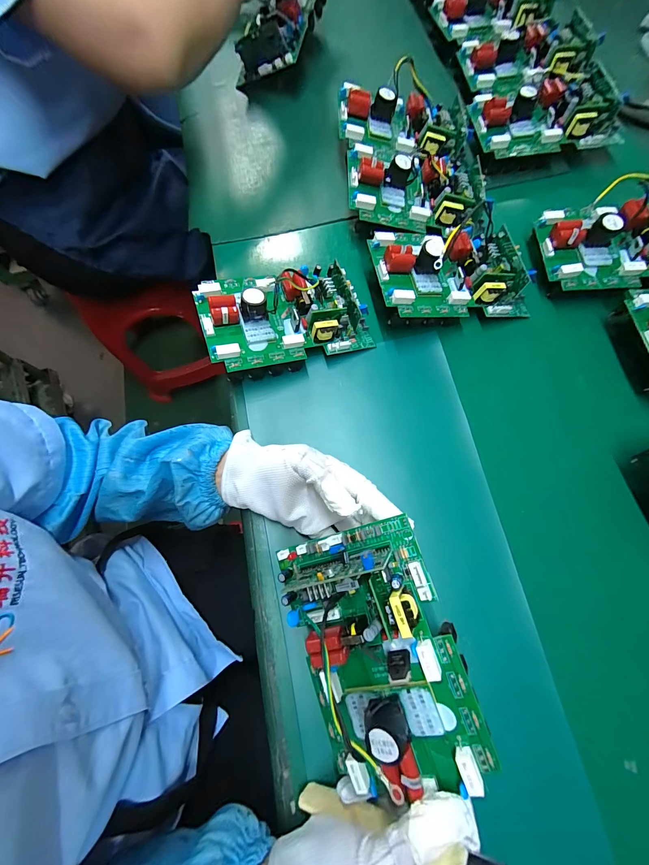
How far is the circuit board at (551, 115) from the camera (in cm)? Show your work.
Endpoints: (470, 123), (621, 98)
Real size: about 19.8 cm
Size in pixels = sqrt((621 - 470)^2 + (123 - 98)^2) = 153 px
Focal length: about 320 px
Depth = focal length * real size / size in pixels = 320 * 19.8 / 153 = 41.4 cm
